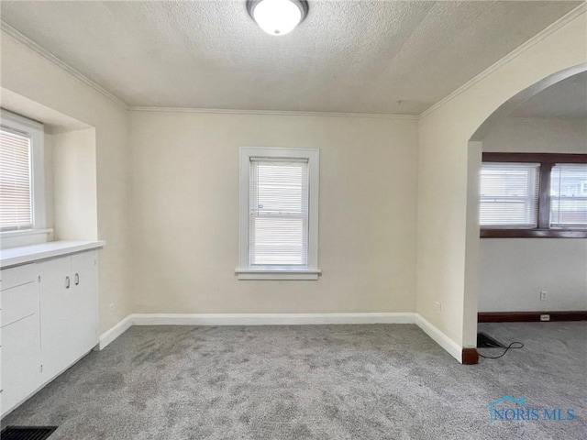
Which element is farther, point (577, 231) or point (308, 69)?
point (577, 231)

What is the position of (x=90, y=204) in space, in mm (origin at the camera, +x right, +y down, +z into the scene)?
(-1944, -145, 2600)

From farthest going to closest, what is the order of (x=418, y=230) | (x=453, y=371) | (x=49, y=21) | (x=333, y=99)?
(x=418, y=230), (x=333, y=99), (x=453, y=371), (x=49, y=21)

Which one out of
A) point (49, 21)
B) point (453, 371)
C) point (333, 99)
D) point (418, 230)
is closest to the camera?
point (49, 21)

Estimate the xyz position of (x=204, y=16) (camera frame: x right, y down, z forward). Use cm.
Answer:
(-52, -120, 161)

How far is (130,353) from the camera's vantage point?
2.58 meters

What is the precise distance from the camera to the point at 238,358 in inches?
98.8

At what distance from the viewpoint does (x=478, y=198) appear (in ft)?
8.13

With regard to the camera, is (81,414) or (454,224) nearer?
(81,414)

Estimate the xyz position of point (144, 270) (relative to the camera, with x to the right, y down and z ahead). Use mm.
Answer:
(-1768, 604, 3223)

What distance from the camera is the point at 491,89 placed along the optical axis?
218 cm

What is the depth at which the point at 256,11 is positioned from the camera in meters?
1.51

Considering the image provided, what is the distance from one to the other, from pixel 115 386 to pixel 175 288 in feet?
4.04

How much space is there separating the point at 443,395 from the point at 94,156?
363 centimetres

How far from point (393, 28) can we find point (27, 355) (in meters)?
3.26

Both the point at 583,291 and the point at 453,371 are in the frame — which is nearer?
the point at 453,371

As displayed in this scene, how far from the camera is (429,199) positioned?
3.10 metres

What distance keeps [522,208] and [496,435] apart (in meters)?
2.87

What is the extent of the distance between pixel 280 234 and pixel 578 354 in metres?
3.22

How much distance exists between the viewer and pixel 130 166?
10.4 ft

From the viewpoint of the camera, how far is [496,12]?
60.6 inches

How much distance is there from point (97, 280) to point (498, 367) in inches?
149

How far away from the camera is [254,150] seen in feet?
10.5
